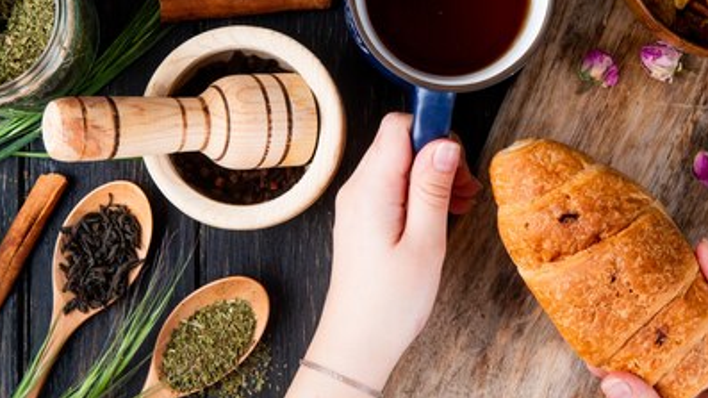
the wooden pestle long side: 116 mm
the croissant located at column 607, row 266 camera depth: 634 mm
camera range to the wooden pestle: 642 mm
